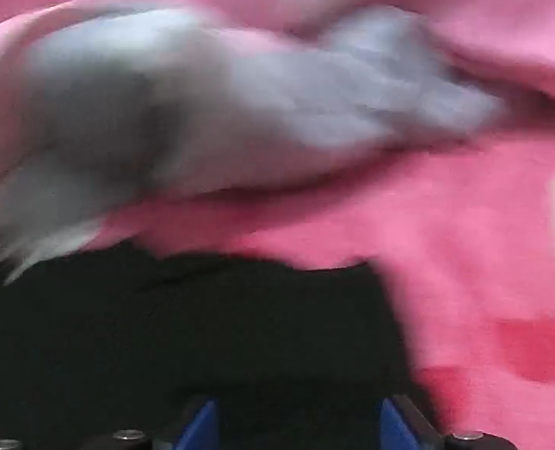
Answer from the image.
**Question:** How far does the surface at (537, 170) lie from the point of view of this shot, in mm?
**Answer:** approximately 351 mm

**Question:** How far off is the surface at (345, 154) from whoever took this picture, in mm?
**Answer:** approximately 355 mm

**Question:** Is the surface at (352, 377) nearer to the camera than the surface at (224, 188), or the other way round?
**Answer:** the surface at (352, 377)

**Question:** Let me know whether the surface at (376, 109) is farther from the camera than 500 mm. Write 1 for yes and 0 for no.
**Answer:** 0

**Question:** Of the surface at (478, 408) and the surface at (490, 13), which has the smaller depth?
**Answer:** the surface at (478, 408)

